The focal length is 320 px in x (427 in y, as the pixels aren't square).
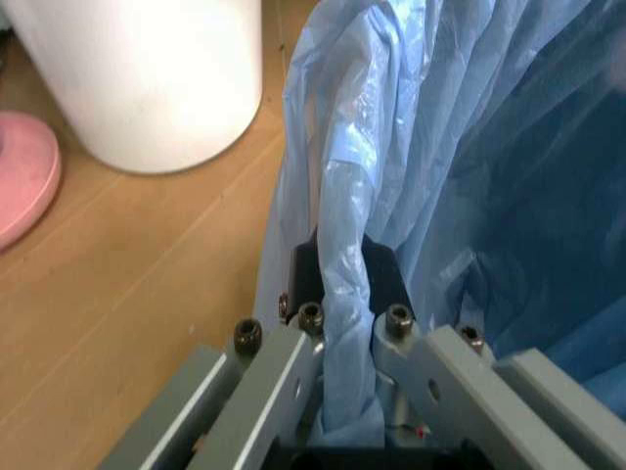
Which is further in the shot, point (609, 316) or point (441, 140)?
point (609, 316)

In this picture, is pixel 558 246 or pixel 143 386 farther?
pixel 143 386

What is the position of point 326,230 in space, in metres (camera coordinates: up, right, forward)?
(0.002, 0.005, 0.095)

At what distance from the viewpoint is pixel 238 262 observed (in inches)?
18.58

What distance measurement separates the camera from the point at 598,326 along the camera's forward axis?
19.2 centimetres

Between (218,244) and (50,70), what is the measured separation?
280 millimetres

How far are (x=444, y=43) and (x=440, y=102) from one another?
0.020m

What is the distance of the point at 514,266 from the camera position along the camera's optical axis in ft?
0.785

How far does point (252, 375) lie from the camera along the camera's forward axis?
7.5 cm

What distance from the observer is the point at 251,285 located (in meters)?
0.459

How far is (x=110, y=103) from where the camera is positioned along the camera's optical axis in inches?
17.17

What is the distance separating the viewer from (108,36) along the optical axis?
1.234 feet

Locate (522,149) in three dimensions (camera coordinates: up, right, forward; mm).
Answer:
(40, 130, 194)

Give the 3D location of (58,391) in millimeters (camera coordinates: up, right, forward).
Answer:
(-138, -302, 382)

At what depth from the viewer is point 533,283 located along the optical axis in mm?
231

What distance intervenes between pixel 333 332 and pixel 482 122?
0.149 m

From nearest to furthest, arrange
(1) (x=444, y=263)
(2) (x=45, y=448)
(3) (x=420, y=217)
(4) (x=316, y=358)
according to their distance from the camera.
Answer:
(4) (x=316, y=358), (3) (x=420, y=217), (1) (x=444, y=263), (2) (x=45, y=448)

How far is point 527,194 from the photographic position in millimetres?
210

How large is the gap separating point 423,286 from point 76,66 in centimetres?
45.8

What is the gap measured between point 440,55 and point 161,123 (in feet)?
1.414

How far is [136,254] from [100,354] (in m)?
0.114

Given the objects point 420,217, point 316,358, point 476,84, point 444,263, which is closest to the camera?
point 316,358

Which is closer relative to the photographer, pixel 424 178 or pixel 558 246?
pixel 424 178
